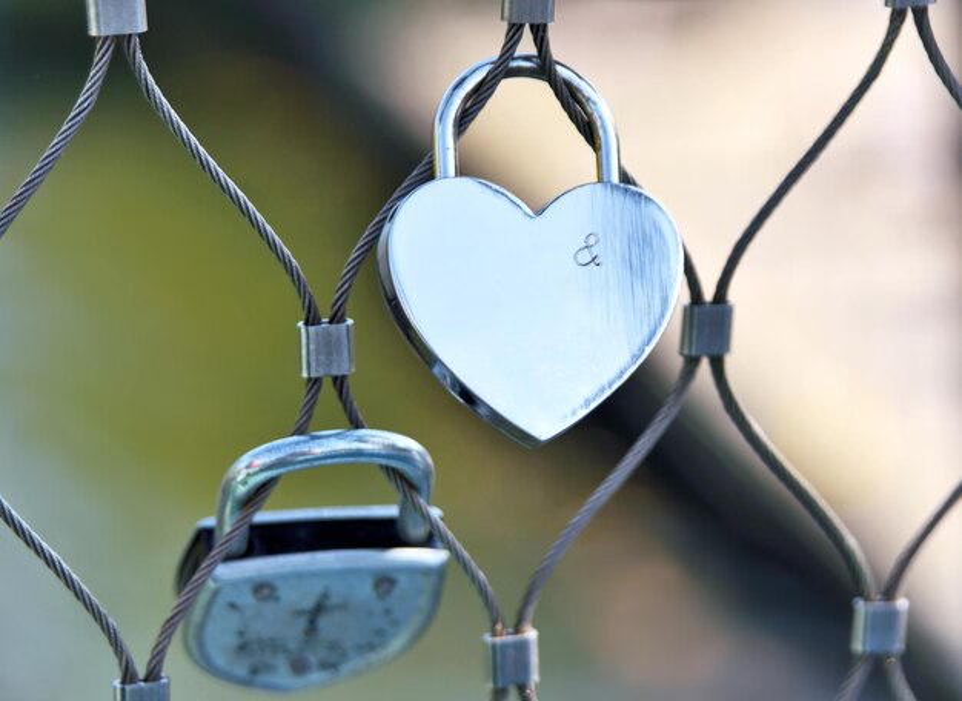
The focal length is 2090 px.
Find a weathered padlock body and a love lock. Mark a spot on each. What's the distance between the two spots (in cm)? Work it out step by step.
Weathered padlock body: at (311, 598), depth ≈ 32.7 cm
Love lock: at (529, 279), depth ≈ 30.8 cm
Offset across the image ≈ 6.0 cm
Depth offset = 32.7 - 30.8 = 1.9 cm
Straight-line distance = sqrt(offset across the image^2 + depth offset^2) = sqrt(6.0^2 + 1.9^2) = 6.3 cm
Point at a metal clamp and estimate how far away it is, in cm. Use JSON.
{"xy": [326, 349], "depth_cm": 31.2}
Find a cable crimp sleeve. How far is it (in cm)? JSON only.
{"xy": [879, 627], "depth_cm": 37.1}
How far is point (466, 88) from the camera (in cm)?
31.5
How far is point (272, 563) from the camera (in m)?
0.322
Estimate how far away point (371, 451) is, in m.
0.312
